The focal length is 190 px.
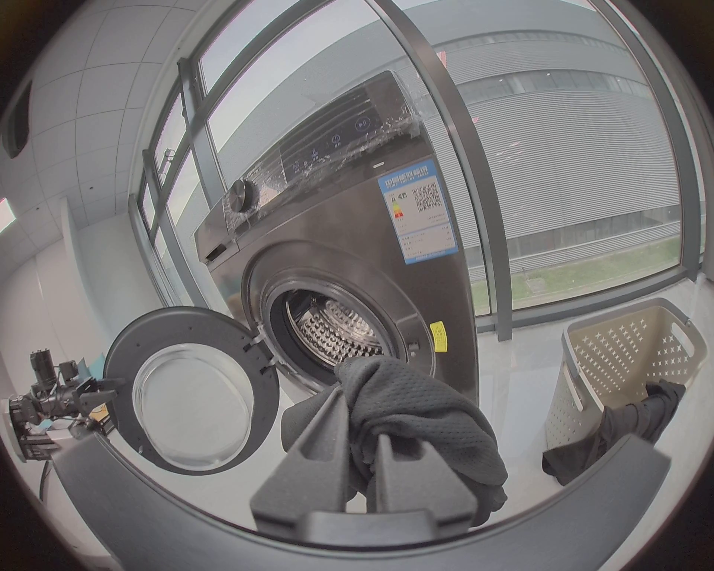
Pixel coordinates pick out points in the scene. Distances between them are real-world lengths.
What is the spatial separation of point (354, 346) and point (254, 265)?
401 mm

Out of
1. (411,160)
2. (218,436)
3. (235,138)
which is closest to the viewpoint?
(411,160)

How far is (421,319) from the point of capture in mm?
272

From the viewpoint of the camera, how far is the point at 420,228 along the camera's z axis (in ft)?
0.716

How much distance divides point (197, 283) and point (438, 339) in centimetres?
282.3

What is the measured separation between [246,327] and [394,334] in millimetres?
387

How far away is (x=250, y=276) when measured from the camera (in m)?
0.394

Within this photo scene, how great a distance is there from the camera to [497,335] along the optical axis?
788mm

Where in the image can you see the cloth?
(417, 412)

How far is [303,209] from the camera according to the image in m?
0.263

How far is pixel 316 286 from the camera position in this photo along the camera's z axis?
0.325 meters

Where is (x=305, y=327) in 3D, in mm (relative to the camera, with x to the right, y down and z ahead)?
(-162, 131, 573)

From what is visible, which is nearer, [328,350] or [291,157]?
[291,157]

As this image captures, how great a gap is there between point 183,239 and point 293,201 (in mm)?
2607

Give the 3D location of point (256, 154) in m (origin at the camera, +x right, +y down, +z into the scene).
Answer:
(-0.645, -0.825, 0.991)

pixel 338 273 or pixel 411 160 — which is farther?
pixel 338 273

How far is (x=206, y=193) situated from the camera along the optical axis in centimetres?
109.7

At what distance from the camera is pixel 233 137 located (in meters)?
1.015
